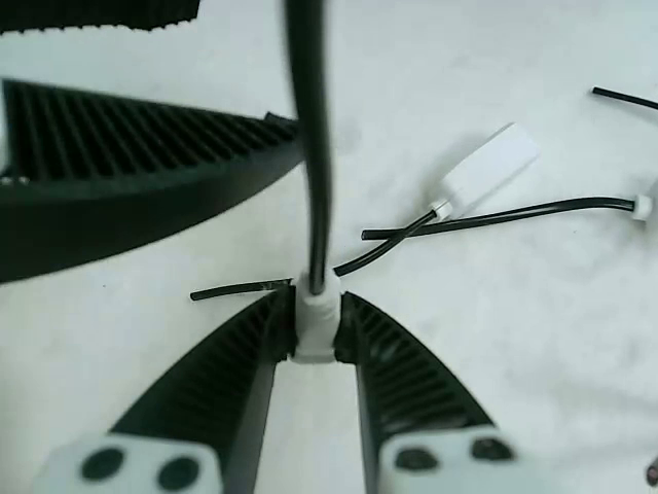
What's the length of the vector from the thin lead seen at (396, 236) to pixel (208, 449), in meters?

0.166 m

Can you tell how far the thin lead seen at (396, 236) is from the camera, in meters?

0.231 m

What's the range from the camera to the small wht plug seen at (316, 327), in meters?

0.127 m

What's the depth of the wht block seen at (482, 164) in this frame, in meters?

0.233 m

Depth of pixel (294, 369) from the viewer, in meters?

0.220 m

distance from camera to the table seen at (535, 340), in meters?

0.208 m

Which lies at the greater depth: pixel (52, 329) or pixel (421, 336)?

pixel (52, 329)

